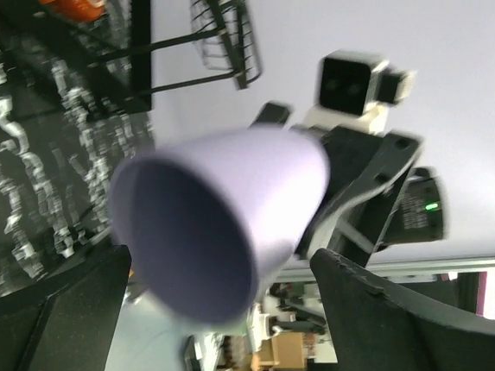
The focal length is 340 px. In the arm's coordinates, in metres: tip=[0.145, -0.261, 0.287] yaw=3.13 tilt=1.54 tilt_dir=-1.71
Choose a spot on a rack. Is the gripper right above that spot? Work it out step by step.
Rack: at (223, 34)
Spot straight below the gripper: (159, 260)
Gap right in the picture ≈ 0.091 m
Gap up in the picture ≈ 0.345 m
Picture right, in the arm's axes = (cos(yaw), sin(yaw)) = (cos(3.13), sin(3.13)) = (-1.000, 0.012)
Picture up, in the arm's axes = (-sin(yaw), cos(yaw)) = (-0.012, -1.000)
Move = gap right · picture right + gap up · picture up = 0.091 · (-1.000, 0.012) + 0.345 · (-0.012, -1.000) = (-0.095, -0.344) m
Goal = tip + move = (0.145, -0.261) + (-0.095, -0.344) = (0.050, -0.605) m
Length of the move = √((-0.095)² + (-0.344)²) = 0.357 m
Lined up (within 0.02 m)? 0.357 ≥ 0.02, so no
